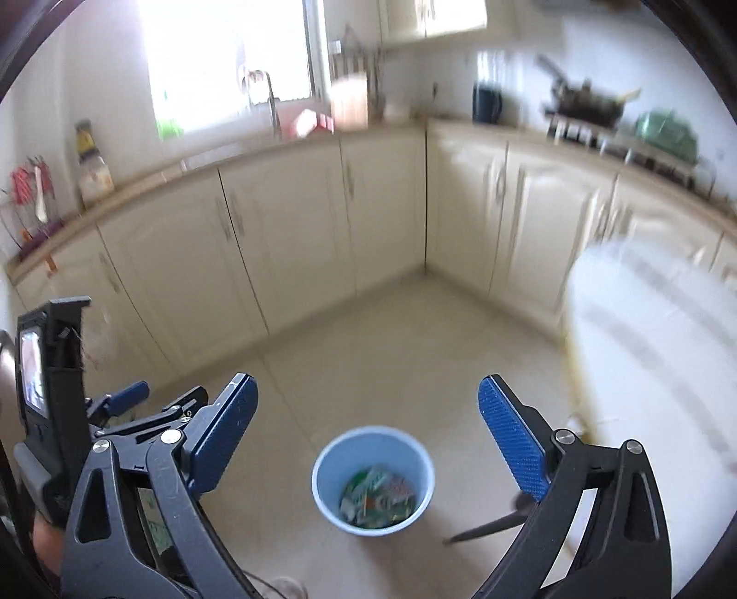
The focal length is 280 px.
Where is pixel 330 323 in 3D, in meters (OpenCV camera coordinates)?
(-0.151, 0.115, 1.218)

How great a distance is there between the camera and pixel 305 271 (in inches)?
41.93

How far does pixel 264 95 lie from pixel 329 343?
118.3 cm

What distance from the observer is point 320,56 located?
1.152 meters

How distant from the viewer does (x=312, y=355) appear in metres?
1.072

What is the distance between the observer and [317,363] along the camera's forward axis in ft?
3.426

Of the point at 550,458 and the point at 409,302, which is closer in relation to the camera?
the point at 550,458

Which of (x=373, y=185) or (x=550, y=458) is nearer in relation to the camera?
(x=550, y=458)

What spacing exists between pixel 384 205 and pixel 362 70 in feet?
3.129

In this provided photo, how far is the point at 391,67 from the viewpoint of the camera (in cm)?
133.4

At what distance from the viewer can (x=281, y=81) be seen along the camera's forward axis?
3.916 ft

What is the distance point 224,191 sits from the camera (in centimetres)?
74.5

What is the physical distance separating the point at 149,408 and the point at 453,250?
1463 mm

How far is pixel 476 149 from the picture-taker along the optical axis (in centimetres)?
89.4

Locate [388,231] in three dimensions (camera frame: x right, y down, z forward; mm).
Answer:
(97, -280, 1210)

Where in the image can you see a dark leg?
[488, 525]

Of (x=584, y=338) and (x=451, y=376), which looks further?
(x=451, y=376)

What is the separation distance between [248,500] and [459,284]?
122.5cm

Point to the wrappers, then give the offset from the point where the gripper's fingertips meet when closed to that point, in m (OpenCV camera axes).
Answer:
(378, 502), offset (0.029, 0.476, 0.443)
